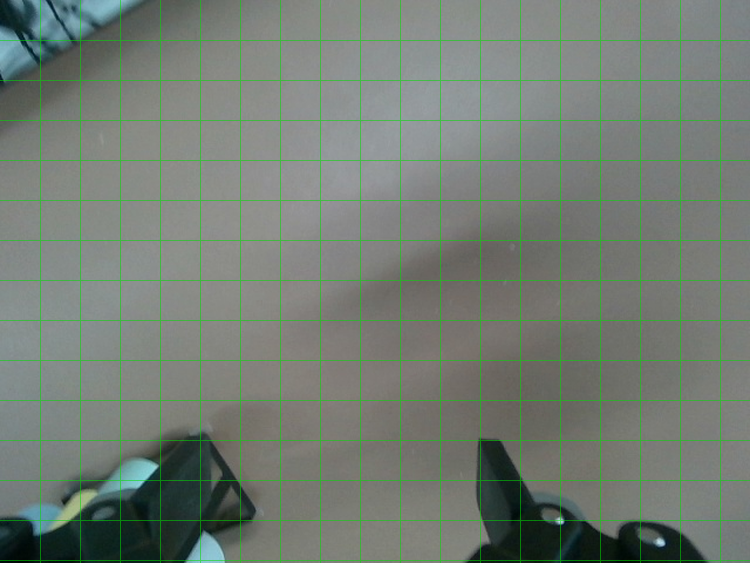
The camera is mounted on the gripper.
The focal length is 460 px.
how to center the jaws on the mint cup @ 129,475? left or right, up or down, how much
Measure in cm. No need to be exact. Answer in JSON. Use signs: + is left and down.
{"left_cm": 24, "down_cm": 17}
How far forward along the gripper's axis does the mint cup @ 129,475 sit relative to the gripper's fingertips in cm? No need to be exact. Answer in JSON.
{"answer_cm": 28}
